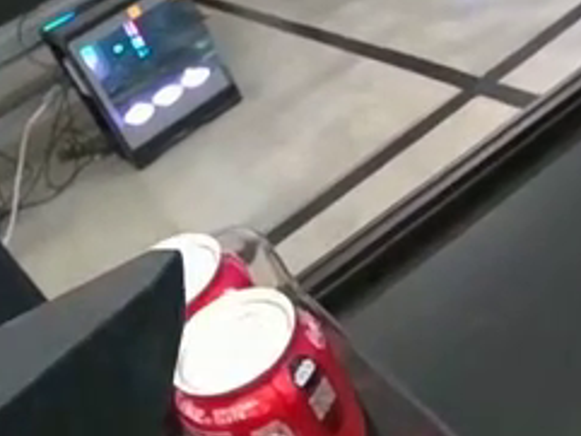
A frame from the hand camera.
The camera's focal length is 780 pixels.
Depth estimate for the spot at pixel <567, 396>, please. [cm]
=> approximately 38.8 cm
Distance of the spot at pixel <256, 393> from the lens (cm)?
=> approximately 30.0 cm
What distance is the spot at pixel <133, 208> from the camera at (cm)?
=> approximately 255.1 cm
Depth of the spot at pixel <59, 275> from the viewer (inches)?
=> approximately 95.1 in
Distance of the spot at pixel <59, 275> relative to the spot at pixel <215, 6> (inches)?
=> approximately 74.7 in
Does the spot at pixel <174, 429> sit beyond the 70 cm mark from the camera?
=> no
